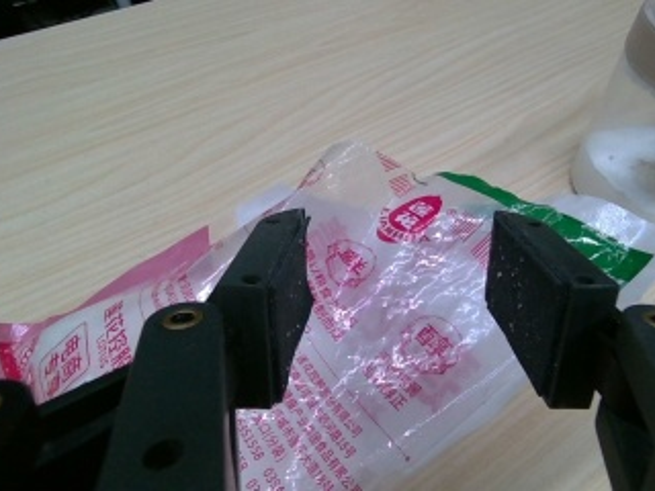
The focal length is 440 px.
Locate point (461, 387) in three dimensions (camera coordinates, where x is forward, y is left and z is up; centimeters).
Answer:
(12.9, -4.0, -4.3)

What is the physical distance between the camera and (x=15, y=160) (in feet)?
0.945

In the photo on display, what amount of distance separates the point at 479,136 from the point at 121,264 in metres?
0.215

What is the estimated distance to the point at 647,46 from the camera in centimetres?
17.1

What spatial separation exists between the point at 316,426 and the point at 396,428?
2.3 cm

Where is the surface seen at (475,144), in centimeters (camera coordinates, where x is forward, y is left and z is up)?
(26.5, -9.2, 6.2)

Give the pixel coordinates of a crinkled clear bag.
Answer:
(387, 307)

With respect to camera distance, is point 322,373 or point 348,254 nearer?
point 322,373

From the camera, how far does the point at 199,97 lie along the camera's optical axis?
31.8 centimetres

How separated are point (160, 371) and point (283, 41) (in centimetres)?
34.9

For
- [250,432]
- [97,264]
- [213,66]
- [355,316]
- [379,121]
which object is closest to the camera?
[250,432]

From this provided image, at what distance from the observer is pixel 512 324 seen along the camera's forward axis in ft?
0.306

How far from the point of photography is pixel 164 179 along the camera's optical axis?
10.49 inches

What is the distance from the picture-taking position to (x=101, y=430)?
6.6 cm

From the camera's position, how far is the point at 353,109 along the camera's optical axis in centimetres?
29.6

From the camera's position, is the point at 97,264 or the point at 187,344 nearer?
the point at 187,344

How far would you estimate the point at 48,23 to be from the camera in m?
1.737

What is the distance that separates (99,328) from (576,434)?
177 millimetres
